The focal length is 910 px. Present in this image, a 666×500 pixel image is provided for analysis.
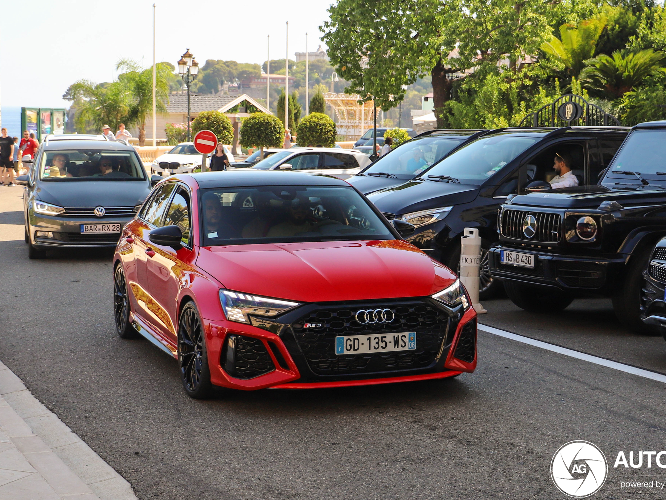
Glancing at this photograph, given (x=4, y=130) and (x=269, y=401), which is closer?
(x=269, y=401)

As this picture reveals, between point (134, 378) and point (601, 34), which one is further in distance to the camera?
point (601, 34)

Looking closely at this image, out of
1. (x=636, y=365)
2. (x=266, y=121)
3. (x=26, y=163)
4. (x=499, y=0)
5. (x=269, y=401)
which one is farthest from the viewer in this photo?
(x=266, y=121)

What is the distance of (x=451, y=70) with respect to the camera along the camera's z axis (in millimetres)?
31359

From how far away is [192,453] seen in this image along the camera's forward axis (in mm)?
5084

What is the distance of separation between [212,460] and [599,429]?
2.33 meters

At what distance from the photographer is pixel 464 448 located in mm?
5166

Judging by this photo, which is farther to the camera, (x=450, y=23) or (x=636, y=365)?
(x=450, y=23)

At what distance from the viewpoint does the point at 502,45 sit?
28.9 m

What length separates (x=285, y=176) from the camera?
7.37m

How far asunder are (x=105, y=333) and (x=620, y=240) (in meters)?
4.80

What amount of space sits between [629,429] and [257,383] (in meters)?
2.27

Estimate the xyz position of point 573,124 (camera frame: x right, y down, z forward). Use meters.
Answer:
(5.20, -2.72, 19.81)

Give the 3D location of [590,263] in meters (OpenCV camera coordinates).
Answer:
(2.33, 0.13, 8.29)

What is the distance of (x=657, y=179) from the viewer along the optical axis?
9114mm

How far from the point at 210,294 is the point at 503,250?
163 inches

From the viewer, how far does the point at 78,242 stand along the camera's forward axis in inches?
518

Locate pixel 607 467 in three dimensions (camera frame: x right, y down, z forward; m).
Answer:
(1.47, 1.16, 4.90)

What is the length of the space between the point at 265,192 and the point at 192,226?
65 cm

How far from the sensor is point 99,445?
17.2ft

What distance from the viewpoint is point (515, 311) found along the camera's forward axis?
988 centimetres

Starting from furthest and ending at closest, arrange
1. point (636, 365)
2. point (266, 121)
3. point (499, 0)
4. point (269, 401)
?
point (266, 121) → point (499, 0) → point (636, 365) → point (269, 401)

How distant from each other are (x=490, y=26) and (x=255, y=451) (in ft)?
85.5
